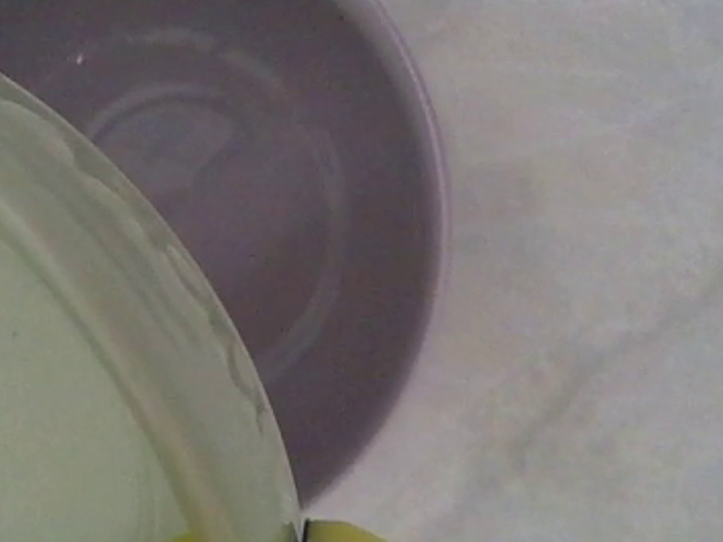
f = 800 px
is the spot at (612, 64) closer than 0.1 meters to the camera
A: Yes B: No
B
Compute the depth of the spot at (508, 196) in camera coordinates.
A: 0.107 meters B: 0.075 meters C: 0.221 meters D: 0.154 meters
C
Find the real distance, not the image one, between the spot at (481, 534) and the spot at (19, 56).
A: 0.380 meters B: 0.183 meters
B
